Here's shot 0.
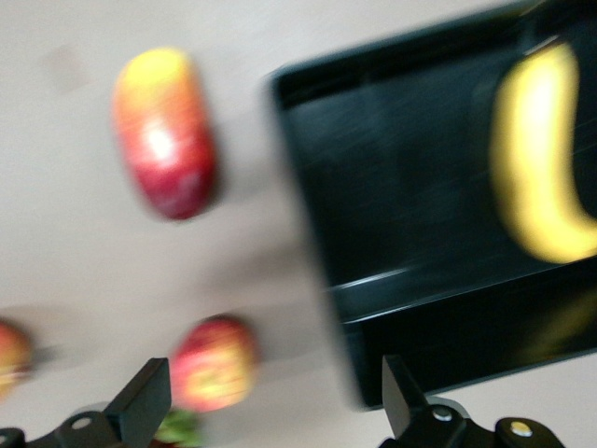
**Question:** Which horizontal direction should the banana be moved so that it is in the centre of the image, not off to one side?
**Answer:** left

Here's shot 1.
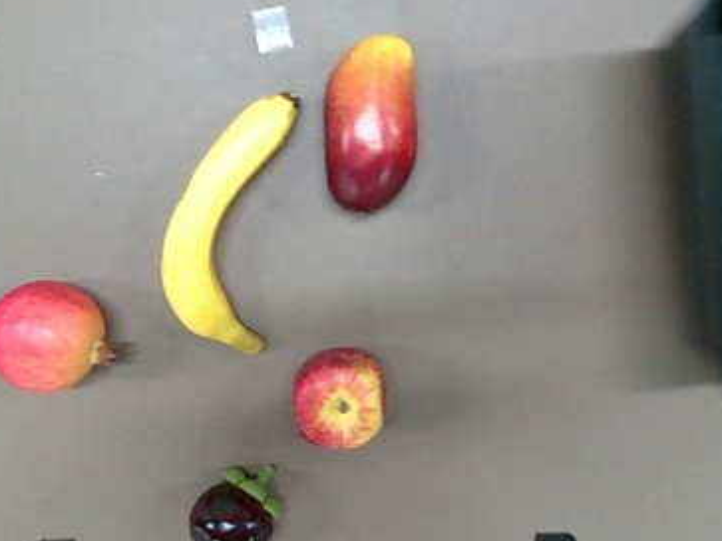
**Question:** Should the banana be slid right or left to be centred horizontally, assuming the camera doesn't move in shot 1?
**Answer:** right

